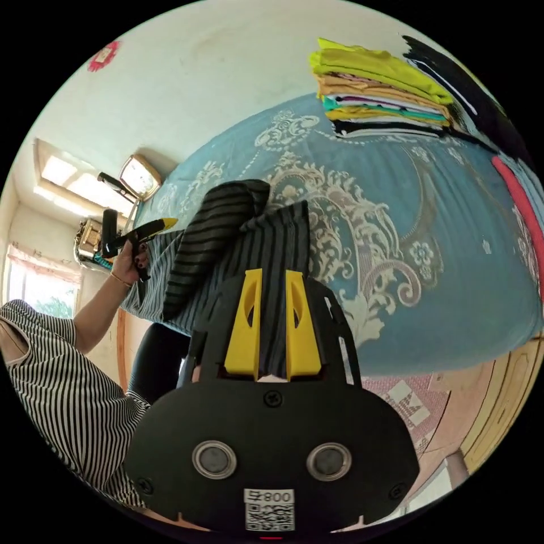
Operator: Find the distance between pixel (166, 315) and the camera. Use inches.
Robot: From the viewpoint of this photo, pixel (166, 315) is 15.0 inches away.
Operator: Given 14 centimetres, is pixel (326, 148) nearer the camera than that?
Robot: no
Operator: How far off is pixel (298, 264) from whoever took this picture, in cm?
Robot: Pixel (298, 264) is at a depth of 25.4 centimetres.
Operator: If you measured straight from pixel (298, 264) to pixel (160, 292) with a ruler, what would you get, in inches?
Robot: The Euclidean distance from pixel (298, 264) to pixel (160, 292) measures 19.1 inches.
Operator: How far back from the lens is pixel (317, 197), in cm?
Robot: In this image, the depth of pixel (317, 197) is roughly 28.6 centimetres.
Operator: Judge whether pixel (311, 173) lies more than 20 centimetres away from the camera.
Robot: yes
